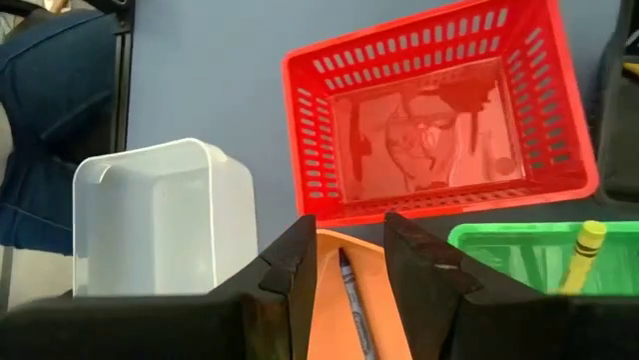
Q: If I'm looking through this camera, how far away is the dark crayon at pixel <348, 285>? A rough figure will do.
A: Close to 23 centimeters.
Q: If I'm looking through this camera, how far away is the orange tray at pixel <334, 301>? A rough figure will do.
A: Close to 24 centimeters.
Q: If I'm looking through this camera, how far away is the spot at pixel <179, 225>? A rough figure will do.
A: Close to 29 centimeters.
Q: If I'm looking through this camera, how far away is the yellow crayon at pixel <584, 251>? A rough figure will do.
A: Close to 15 centimeters.
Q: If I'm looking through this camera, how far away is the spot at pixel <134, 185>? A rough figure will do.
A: Close to 29 centimeters.
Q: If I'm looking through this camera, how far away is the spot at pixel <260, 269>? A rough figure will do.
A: Close to 7 centimeters.
